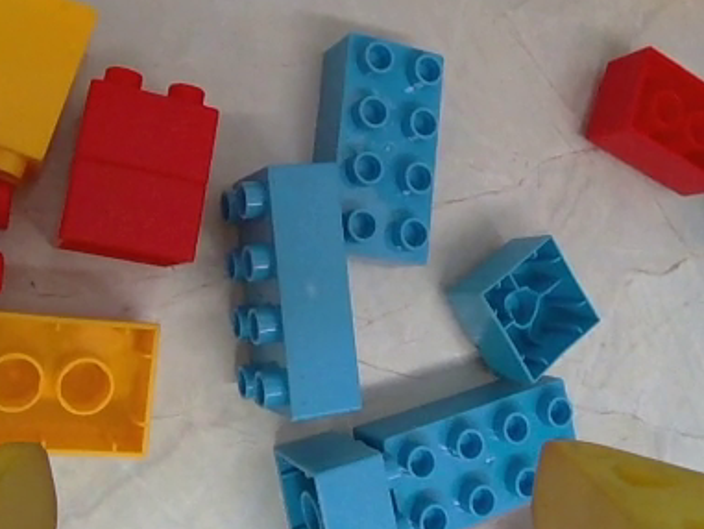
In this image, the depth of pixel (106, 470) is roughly 19.0 cm.
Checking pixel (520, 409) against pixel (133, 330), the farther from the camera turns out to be pixel (520, 409).
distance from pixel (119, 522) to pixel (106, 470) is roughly 1.4 cm
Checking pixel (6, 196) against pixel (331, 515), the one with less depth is pixel (6, 196).
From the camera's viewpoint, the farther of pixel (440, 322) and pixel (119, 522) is pixel (440, 322).
